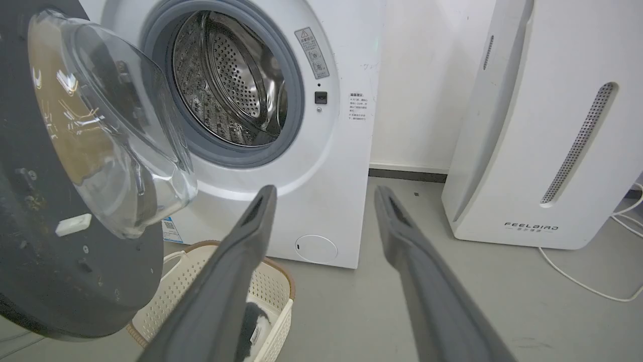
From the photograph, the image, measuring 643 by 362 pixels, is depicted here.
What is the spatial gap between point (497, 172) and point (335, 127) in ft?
1.455

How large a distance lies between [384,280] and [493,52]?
2.087 feet

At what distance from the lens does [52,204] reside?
6.52 inches

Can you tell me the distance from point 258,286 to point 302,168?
31.9 centimetres

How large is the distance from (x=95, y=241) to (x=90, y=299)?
0.147 ft

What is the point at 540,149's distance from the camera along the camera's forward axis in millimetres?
548

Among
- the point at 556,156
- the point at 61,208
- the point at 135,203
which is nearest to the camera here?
the point at 61,208

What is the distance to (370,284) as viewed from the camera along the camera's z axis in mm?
664

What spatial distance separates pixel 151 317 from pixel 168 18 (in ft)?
1.888

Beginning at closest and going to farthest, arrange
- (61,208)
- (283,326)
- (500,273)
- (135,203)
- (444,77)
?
(61,208) < (135,203) < (283,326) < (500,273) < (444,77)

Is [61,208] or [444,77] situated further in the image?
[444,77]

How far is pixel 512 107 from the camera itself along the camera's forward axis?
522 millimetres

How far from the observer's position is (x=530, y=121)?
0.521 m

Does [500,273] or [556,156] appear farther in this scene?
[500,273]

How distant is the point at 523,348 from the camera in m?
0.513

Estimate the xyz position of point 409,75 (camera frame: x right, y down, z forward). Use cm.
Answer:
(31.0, -35.2, 85.0)

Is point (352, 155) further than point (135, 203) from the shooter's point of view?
Yes

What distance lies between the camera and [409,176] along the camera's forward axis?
1058 millimetres

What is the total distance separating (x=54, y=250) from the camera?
155 mm

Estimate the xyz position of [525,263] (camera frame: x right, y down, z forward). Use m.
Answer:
(0.597, 0.250, 0.697)

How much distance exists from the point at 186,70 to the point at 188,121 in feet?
0.435

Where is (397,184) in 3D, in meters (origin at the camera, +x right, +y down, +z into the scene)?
(0.330, 0.031, 1.052)

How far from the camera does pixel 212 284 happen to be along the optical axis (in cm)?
6.6
